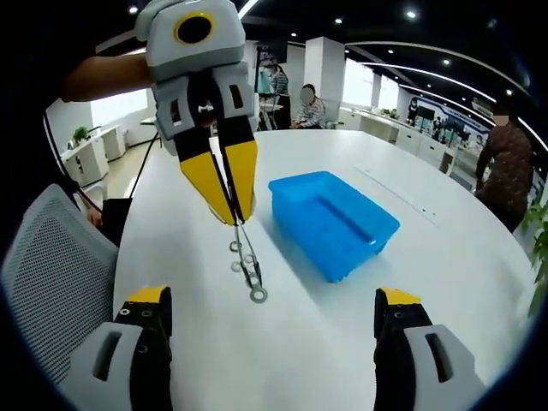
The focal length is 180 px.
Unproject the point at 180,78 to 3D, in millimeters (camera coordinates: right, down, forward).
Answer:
(-75, -104, 100)

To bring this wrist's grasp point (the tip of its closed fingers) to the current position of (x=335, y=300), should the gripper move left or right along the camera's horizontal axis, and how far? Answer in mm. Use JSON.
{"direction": "right", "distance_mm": 62}

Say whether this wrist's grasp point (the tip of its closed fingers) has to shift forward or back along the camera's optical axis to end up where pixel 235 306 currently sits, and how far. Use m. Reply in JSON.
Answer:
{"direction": "forward", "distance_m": 0.040}

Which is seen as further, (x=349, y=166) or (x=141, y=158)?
(x=141, y=158)

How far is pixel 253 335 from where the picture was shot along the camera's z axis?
0.141m

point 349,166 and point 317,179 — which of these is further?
point 349,166

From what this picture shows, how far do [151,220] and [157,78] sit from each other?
243 millimetres

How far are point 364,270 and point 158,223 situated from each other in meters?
0.319

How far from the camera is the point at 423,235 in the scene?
10.16 inches

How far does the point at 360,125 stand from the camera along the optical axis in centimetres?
259.5

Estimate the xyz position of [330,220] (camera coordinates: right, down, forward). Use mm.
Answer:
(89, 18, 283)

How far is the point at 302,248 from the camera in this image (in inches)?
9.10

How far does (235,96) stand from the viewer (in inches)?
4.43

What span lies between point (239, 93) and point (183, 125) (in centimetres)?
4.7

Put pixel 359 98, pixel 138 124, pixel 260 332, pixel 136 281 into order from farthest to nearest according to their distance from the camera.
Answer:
1. pixel 359 98
2. pixel 138 124
3. pixel 136 281
4. pixel 260 332

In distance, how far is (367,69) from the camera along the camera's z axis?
3.638 m

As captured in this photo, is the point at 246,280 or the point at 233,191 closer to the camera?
the point at 233,191

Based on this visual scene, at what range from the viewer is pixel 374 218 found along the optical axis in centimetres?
23.6

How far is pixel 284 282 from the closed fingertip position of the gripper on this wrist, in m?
0.071

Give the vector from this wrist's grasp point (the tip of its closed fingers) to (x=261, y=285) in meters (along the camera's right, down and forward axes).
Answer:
(-0.019, 0.023, 0.064)

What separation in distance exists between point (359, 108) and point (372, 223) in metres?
5.486

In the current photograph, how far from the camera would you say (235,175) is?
0.106 meters

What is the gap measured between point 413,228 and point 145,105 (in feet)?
14.876

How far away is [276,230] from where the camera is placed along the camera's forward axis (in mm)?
263

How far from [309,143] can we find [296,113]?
7.040ft

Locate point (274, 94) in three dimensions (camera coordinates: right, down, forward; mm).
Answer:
(-8, -1192, 1609)

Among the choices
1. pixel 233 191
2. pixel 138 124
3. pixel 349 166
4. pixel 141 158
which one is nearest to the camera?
pixel 233 191
